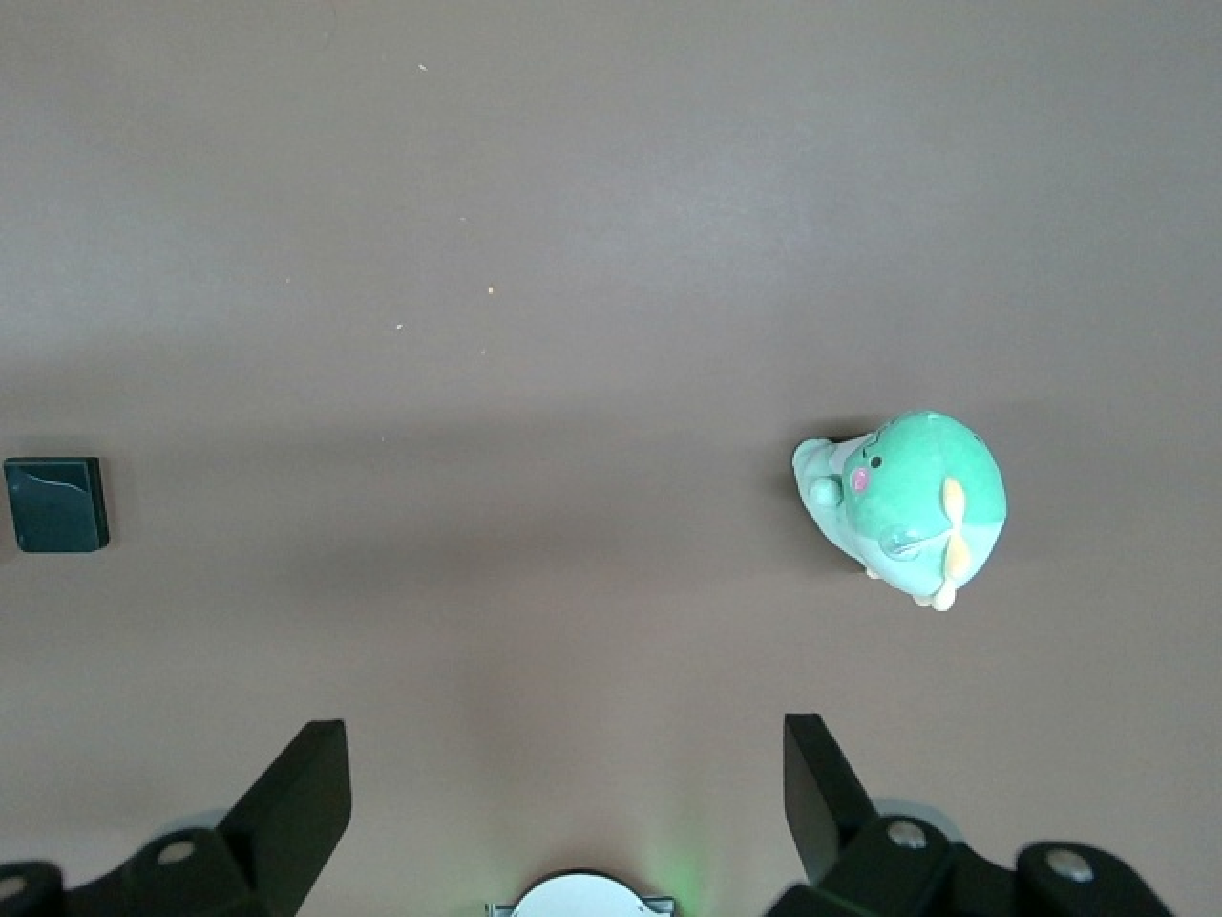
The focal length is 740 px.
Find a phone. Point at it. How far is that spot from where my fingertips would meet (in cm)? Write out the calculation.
Where the fingertips would meet: at (567, 730), depth ≈ 16.4 cm
Phone: at (52, 503), depth ≈ 63.5 cm
Forward = object depth - fingertip depth = 63.5 - 16.4 = 47.1 cm
Right of the fingertips ≈ -47.8 cm
Down from the fingertips ≈ -2.3 cm
Total distance = sqrt(forward^2 + right^2 + down^2) = sqrt(47.1^2 + (-47.8)^2 + (-2.3)^2) = 67.1 cm
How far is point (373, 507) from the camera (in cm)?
65.1
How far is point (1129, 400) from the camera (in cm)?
62.2
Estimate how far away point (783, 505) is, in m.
0.646
